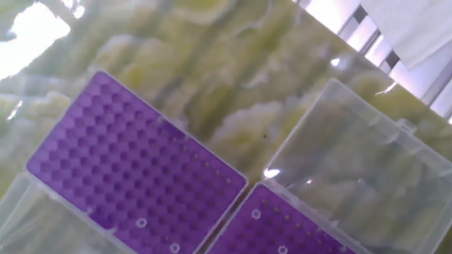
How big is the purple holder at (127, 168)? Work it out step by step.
True size ≈ 12.0 cm
Edges: (62, 119), (211, 230)
Apparent size = sqrt((211 - 62)^2 + (230 - 119)^2) = 186 px
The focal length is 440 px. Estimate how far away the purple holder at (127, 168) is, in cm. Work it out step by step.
Distance = focal length * true size / apparent size = 440 * 12.0 / 186 = 28.4 cm
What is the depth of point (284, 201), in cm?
28.7
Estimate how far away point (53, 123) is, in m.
0.33
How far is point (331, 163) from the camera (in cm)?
33.2
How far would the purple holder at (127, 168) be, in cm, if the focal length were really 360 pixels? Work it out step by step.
Distance = focal length * true size / apparent size = 360 * 12.0 / 186 = 23.2 cm
